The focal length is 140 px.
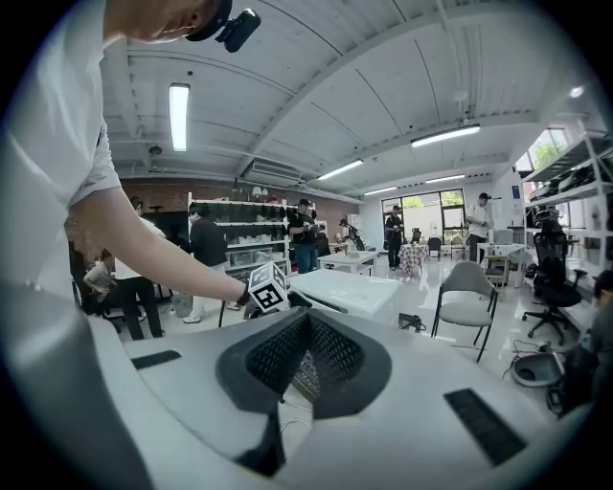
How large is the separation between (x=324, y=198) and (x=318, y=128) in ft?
10.818

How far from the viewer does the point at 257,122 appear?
1.937 meters

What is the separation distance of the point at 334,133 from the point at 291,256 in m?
3.021

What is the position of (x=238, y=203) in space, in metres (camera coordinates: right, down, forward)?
(-1.469, -0.754, 2.871)

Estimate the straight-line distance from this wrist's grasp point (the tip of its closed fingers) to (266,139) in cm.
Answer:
275.7

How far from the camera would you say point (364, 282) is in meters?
0.527

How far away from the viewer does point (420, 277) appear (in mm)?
3030

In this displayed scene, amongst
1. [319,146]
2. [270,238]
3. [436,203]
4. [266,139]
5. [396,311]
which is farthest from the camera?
[436,203]

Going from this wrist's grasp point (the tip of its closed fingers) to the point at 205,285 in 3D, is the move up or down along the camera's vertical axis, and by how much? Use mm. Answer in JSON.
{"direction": "down", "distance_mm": 47}

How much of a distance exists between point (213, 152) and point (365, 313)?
3.697 meters

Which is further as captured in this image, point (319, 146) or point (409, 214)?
point (409, 214)

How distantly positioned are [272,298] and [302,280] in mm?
323

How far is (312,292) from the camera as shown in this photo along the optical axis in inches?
19.48

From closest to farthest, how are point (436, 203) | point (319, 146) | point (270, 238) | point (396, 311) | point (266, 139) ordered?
1. point (396, 311)
2. point (266, 139)
3. point (319, 146)
4. point (270, 238)
5. point (436, 203)

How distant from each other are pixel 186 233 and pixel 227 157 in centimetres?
191.1

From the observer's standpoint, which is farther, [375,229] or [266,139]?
[375,229]

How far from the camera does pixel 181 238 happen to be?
2.410 metres

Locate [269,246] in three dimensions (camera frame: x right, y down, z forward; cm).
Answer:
(-94.1, 19.0, 348.1)

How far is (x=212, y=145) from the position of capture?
2.103 meters

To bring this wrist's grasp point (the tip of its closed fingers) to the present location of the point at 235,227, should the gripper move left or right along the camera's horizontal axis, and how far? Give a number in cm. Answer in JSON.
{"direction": "left", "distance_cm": 155.6}

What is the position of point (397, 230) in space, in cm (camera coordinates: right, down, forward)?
(245.0, -23.2, 357.3)

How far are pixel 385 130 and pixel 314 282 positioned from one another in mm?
3109

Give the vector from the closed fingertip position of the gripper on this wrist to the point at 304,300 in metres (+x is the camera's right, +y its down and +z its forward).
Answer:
(-0.004, 0.121, 0.285)

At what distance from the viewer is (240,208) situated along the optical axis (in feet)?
9.713

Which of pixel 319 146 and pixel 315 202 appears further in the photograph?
pixel 315 202

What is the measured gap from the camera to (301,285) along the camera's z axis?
1.851ft

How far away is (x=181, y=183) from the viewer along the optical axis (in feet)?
8.392
